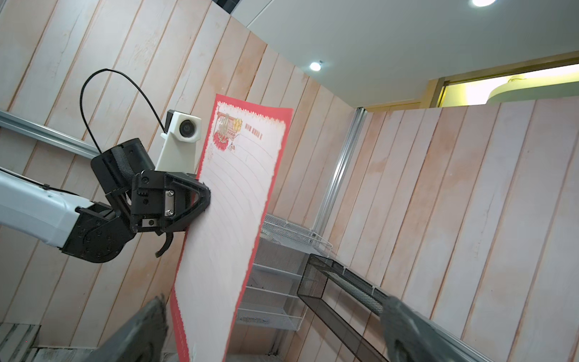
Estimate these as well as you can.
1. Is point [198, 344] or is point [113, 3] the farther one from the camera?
Point [113, 3]
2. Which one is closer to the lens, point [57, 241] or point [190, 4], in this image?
Point [57, 241]
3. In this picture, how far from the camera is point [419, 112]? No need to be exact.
785 mm
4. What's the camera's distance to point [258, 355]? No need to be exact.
824 mm
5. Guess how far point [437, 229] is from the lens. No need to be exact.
649 mm
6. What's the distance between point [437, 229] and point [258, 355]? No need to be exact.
678 mm
